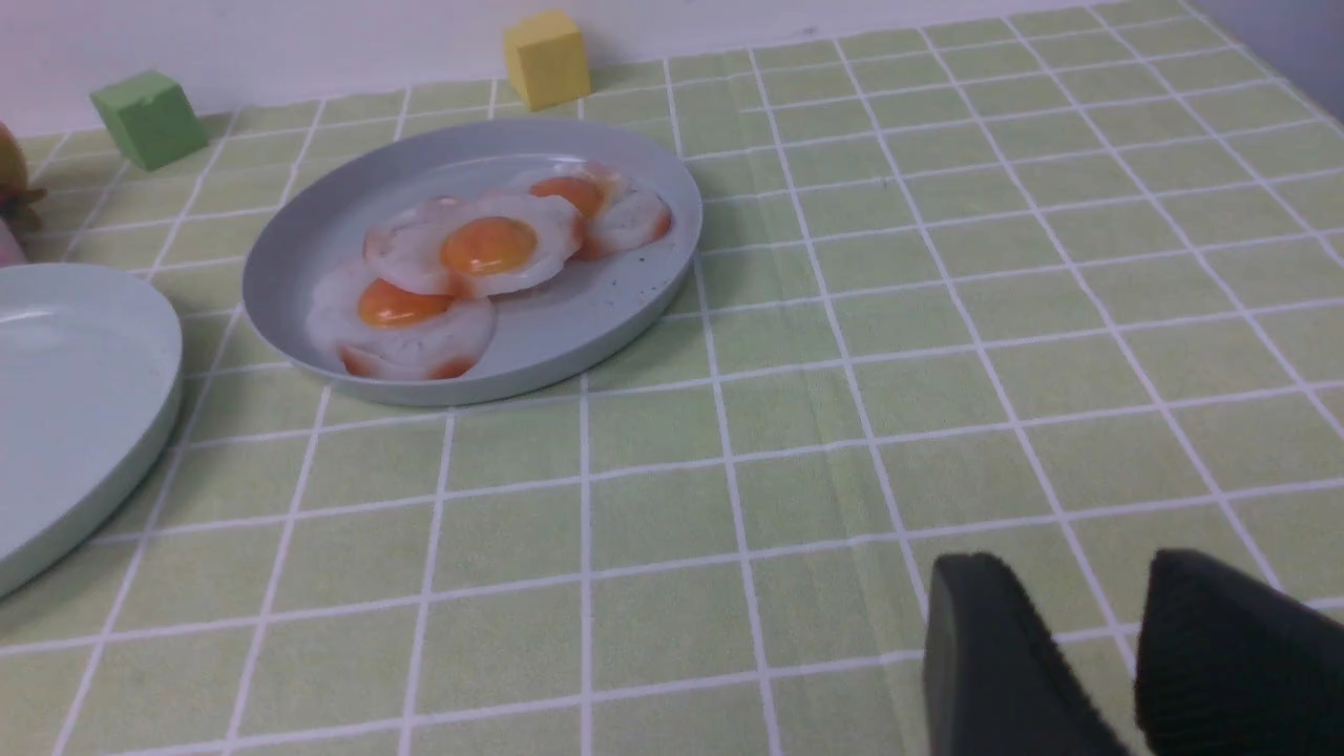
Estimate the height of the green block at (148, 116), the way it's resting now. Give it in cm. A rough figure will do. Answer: 4 cm.
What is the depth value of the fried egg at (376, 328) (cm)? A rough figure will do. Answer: 38 cm.
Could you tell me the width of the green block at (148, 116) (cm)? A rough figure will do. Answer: 4 cm.
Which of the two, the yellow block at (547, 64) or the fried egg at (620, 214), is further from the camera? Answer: The yellow block.
